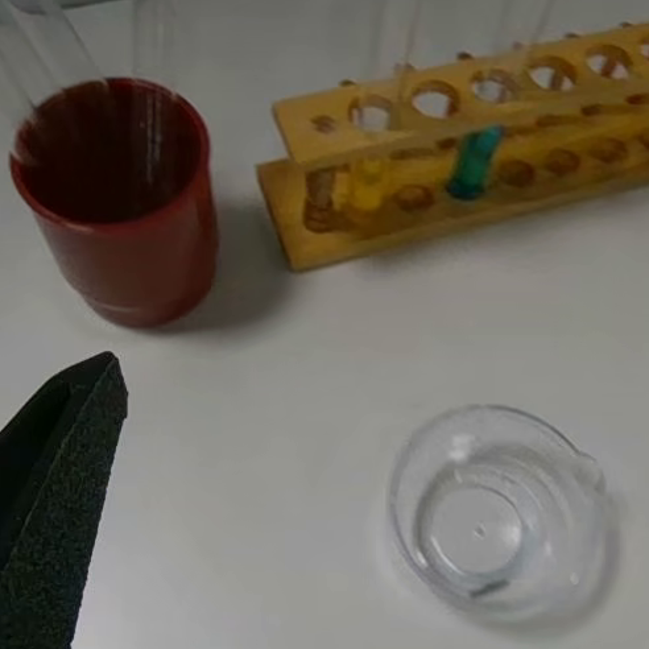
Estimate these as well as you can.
Q1. need width of the container
Options: 5.4cm | 7.6cm | 10.7cm | 15.1cm
A1. 10.7cm

Q2. Need depth of the container from the camera.
Options: 95.5cm | 39.2cm | 61.1cm
A2. 39.2cm

